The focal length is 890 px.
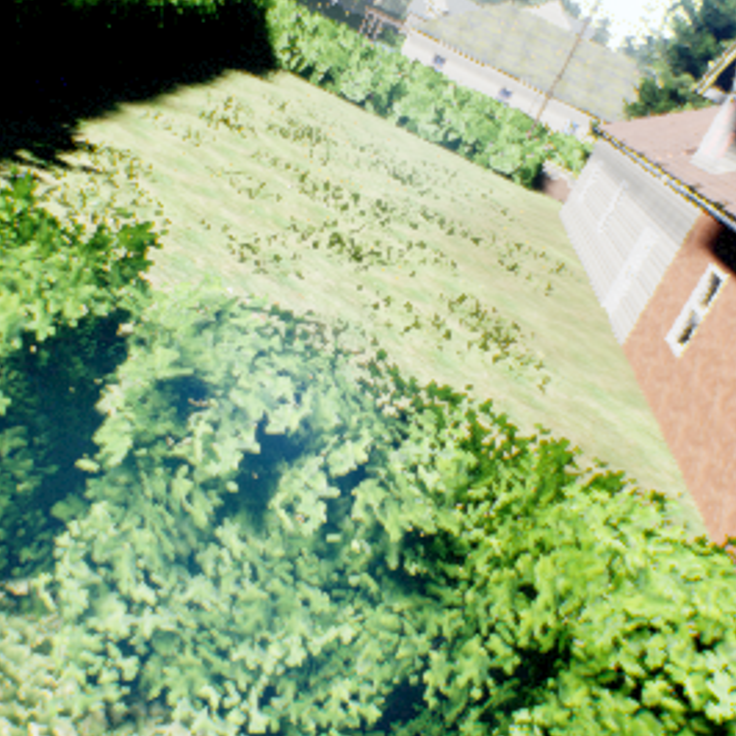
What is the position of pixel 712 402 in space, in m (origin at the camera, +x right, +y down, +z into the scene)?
(4.98, 0.39, 13.05)

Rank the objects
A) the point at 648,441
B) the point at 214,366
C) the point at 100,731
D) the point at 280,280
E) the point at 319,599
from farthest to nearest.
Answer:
the point at 648,441 → the point at 280,280 → the point at 100,731 → the point at 319,599 → the point at 214,366

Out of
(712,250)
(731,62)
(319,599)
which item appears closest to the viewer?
(319,599)

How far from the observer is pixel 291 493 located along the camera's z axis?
4579mm

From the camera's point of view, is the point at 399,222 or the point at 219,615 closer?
the point at 219,615

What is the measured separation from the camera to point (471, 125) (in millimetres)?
33855

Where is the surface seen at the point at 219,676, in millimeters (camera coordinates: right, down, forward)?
(-797, 1605, 5027)

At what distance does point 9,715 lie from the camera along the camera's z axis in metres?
4.90

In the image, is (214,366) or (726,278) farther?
(726,278)

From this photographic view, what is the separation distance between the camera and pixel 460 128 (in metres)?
33.9

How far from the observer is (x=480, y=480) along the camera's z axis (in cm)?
470

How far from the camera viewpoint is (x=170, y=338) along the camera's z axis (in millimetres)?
4753

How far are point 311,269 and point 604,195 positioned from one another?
15165 mm

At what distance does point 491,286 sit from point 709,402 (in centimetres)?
584

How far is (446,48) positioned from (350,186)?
41.3 m

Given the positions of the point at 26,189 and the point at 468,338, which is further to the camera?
the point at 468,338

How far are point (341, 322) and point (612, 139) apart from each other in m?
18.7

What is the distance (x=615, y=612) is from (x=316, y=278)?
944cm

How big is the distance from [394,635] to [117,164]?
11149mm

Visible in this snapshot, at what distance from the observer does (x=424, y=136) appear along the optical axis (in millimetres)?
34294

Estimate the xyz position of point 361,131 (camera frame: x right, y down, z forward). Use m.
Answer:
(-0.23, -8.14, 29.03)

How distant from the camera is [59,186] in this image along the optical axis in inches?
464

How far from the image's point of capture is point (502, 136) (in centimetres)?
3402
